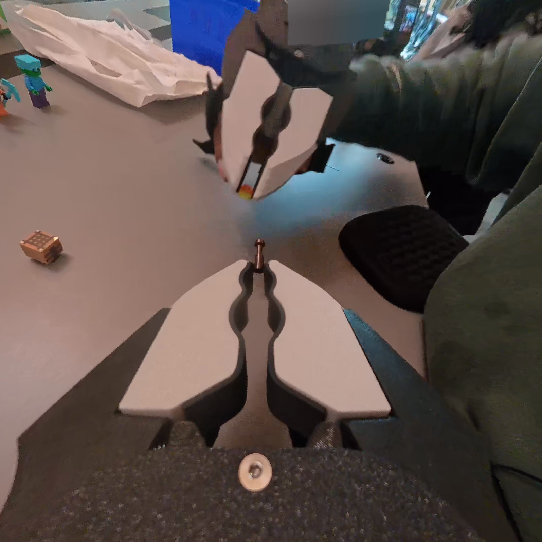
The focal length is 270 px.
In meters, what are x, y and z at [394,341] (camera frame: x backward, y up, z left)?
(-0.242, -0.062, -0.108)

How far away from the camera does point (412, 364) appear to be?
0.232 meters

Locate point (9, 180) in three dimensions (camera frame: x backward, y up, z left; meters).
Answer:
(-0.227, 0.076, 0.223)

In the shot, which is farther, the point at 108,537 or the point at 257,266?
the point at 257,266

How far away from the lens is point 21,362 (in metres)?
0.148

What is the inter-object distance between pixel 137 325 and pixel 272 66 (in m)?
0.200

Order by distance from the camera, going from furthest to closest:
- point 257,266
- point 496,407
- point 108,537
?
point 496,407
point 257,266
point 108,537

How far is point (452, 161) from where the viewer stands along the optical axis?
0.336 meters

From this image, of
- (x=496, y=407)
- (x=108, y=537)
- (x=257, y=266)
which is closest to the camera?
(x=108, y=537)

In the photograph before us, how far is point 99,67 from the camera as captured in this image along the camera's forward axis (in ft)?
1.238

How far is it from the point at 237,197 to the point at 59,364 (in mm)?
223

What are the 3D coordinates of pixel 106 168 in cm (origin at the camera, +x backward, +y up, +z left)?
(-27.3, 10.2, 16.6)

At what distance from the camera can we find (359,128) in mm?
303

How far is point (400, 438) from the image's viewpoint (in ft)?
0.192

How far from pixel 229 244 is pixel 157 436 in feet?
0.691

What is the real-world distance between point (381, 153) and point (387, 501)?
21.92 inches

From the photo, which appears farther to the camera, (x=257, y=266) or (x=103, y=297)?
(x=103, y=297)

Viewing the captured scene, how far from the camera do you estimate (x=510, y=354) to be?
7.11 inches

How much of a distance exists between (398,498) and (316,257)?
0.243 meters

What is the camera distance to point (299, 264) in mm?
268

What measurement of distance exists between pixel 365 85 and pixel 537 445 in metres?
0.309

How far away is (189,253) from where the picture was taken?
0.236 metres
